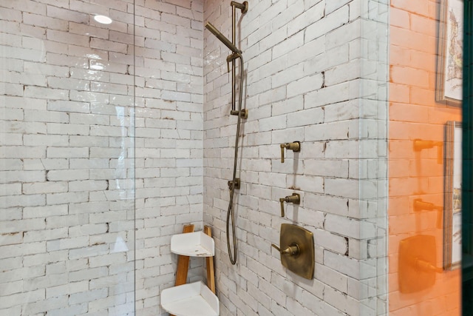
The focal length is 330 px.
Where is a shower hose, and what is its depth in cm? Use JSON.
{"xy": [234, 180], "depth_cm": 173.1}
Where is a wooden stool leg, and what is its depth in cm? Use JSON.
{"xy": [210, 264], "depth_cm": 198.4}
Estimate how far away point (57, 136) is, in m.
1.779
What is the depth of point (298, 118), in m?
1.323
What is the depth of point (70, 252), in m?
1.805
